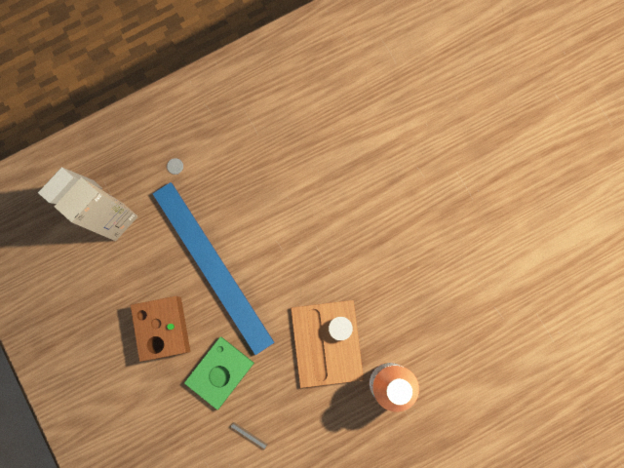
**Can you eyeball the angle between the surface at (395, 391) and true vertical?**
Approximately 90 degrees.

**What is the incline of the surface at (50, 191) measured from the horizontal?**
Approximately 12 degrees.

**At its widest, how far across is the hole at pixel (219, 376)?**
Approximately 3.1 centimeters.

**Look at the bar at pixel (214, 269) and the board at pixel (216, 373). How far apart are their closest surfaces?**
Approximately 1.1 centimeters.

